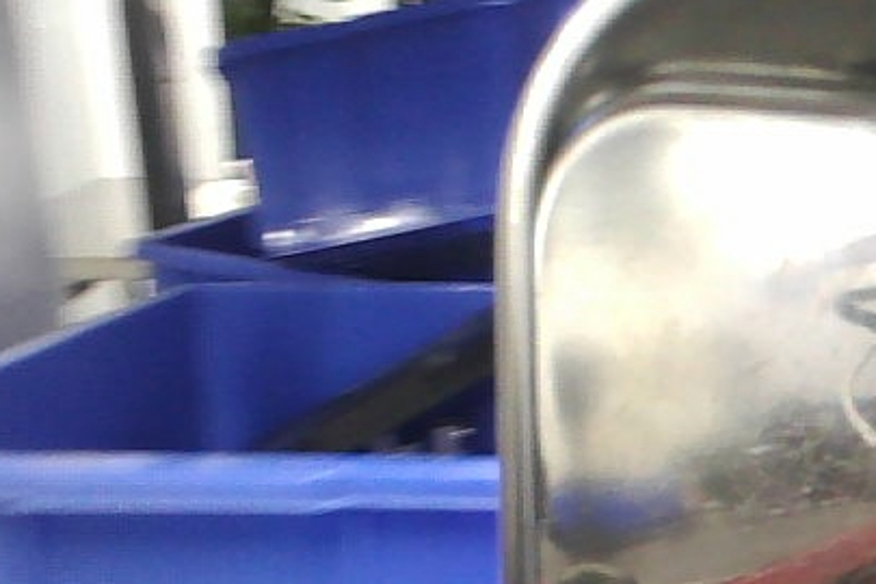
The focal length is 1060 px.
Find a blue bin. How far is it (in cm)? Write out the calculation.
Pixel: (373, 117)
Edges: (411, 6), (458, 219)
Size in the image = √((458 - 411)² + (219 - 6)²) = 218 px
Actual size ≈ 17.1 cm
Depth = focal length · actual size / size in the image = 1060 · 17.1 / 218 = 83.1 cm
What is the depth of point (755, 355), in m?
0.182
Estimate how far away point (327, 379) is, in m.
0.825
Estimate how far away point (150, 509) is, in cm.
42.5
